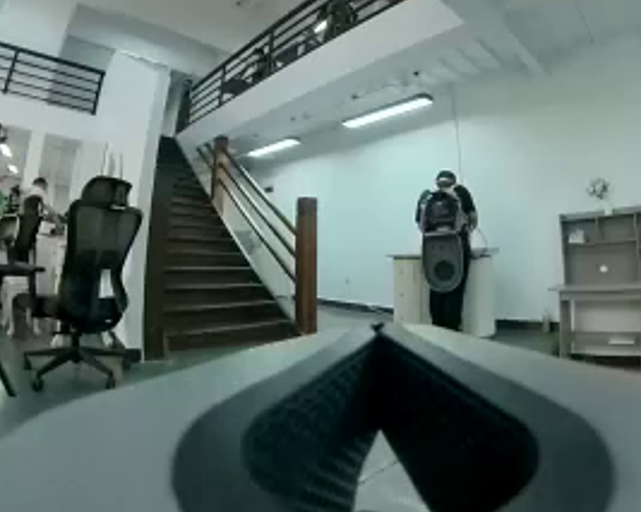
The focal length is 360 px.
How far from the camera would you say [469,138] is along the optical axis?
10.916 feet

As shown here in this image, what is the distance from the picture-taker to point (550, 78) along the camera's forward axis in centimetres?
262.6

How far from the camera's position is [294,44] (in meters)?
3.949

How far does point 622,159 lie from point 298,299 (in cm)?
303.1

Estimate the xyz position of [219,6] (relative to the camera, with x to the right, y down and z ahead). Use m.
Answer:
(-2.292, -5.066, 6.328)

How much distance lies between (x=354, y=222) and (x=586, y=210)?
2.703 metres

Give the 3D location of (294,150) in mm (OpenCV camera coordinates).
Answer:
(-429, -1604, 5428)

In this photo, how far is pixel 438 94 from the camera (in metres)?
3.546

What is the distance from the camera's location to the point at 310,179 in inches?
203.37

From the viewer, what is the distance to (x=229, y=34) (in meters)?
6.575

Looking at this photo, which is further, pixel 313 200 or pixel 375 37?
pixel 313 200

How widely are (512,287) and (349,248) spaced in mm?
2104

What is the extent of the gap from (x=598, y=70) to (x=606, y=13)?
53.8cm

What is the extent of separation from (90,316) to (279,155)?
4.356 m

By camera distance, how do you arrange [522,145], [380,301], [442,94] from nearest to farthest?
[522,145], [442,94], [380,301]

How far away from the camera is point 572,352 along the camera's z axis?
2642 mm

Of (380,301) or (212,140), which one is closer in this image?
(380,301)

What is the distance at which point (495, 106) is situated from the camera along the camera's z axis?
3073 mm

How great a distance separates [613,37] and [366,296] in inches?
151.34

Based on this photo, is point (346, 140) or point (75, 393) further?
point (346, 140)

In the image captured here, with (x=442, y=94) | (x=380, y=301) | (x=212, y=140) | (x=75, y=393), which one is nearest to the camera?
(x=75, y=393)

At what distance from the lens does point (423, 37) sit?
224.7 cm

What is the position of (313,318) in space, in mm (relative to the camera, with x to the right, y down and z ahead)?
(-67, 563, 3361)
